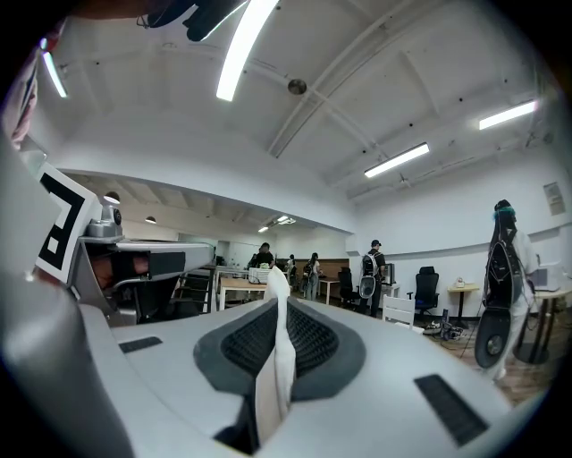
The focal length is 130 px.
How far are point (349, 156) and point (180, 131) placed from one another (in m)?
3.20

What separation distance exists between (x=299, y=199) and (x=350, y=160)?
138.5 cm

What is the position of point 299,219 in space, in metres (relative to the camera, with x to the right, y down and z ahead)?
(0.283, -0.230, 2.707)

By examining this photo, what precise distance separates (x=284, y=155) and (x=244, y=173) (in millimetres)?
985

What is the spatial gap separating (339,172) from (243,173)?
6.999ft

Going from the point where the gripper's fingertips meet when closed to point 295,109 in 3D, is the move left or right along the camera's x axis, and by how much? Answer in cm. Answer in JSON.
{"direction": "right", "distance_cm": 14.5}

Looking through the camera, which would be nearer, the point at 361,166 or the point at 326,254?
the point at 361,166

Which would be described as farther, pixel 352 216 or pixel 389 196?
pixel 352 216

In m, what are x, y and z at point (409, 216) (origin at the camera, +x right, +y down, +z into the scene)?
(2.719, -0.310, 2.344)

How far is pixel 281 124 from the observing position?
1.92 metres

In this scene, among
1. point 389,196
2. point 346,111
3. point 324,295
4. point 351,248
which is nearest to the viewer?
point 346,111

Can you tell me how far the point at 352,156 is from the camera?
2.37 m

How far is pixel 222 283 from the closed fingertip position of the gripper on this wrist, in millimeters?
2105

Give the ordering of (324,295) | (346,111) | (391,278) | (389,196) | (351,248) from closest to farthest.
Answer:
1. (346,111)
2. (391,278)
3. (389,196)
4. (351,248)
5. (324,295)

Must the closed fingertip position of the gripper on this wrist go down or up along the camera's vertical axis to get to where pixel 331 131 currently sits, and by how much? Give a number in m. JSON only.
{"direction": "up", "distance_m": 1.734}

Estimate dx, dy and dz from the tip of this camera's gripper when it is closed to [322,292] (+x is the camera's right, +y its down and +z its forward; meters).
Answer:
(1.257, 2.047, 4.228)

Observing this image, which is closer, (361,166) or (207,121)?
(207,121)

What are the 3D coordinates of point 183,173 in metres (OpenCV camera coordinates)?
(-1.549, -0.866, 1.674)

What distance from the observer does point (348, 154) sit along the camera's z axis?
233.2 centimetres

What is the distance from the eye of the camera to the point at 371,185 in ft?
9.63

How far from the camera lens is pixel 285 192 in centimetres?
250.0

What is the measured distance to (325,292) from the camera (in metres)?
4.20

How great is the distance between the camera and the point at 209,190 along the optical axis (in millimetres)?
1843

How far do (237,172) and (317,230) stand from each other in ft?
11.82

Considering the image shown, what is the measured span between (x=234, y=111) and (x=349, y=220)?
3.40 meters

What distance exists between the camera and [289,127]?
6.336ft

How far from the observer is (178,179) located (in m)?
1.63
